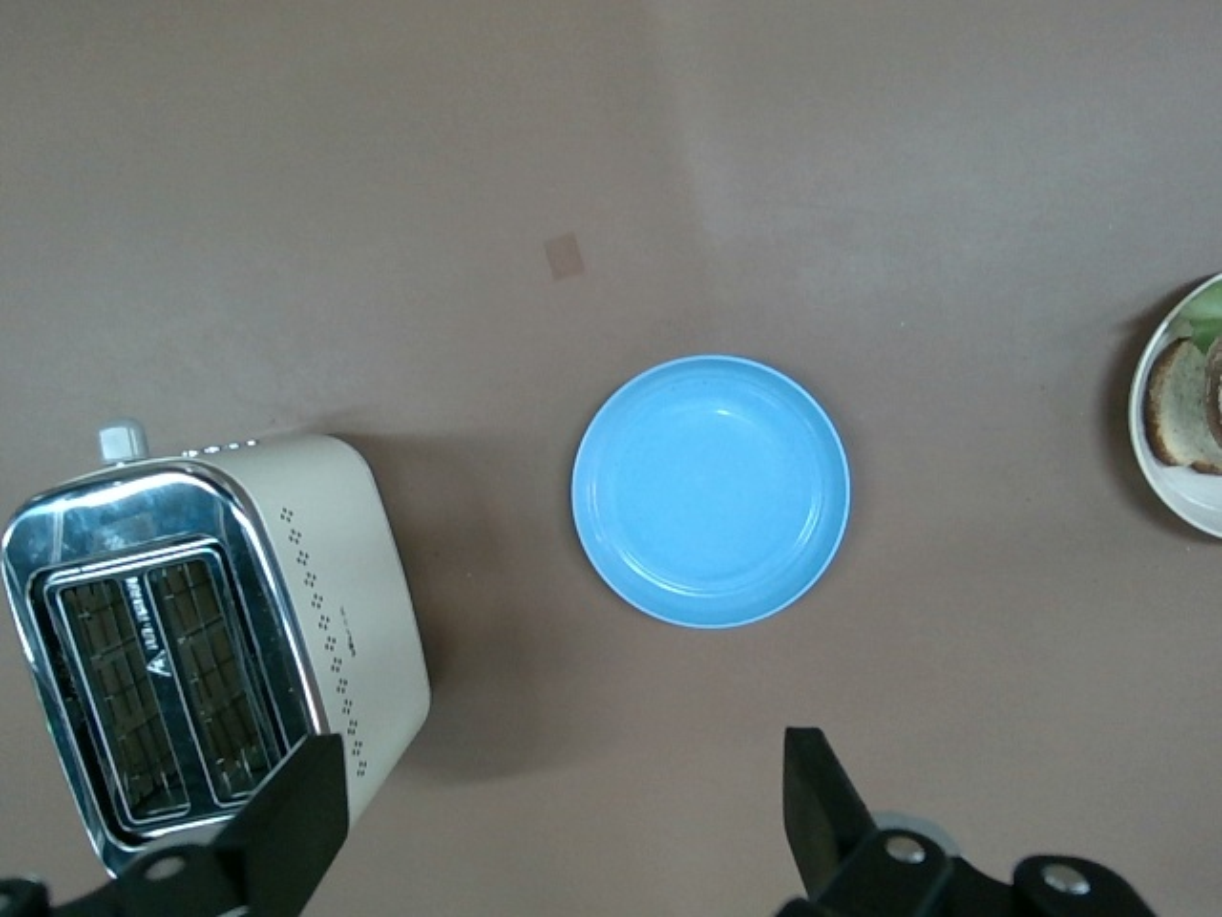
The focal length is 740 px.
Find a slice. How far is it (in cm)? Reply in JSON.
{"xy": [1177, 428], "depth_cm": 51.2}
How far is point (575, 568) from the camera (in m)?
0.568
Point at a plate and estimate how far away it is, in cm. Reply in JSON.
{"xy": [711, 469], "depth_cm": 54.4}
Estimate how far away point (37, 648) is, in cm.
40.2
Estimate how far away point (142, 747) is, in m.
0.410
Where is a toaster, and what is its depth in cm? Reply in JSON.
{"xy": [210, 600], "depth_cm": 40.3}
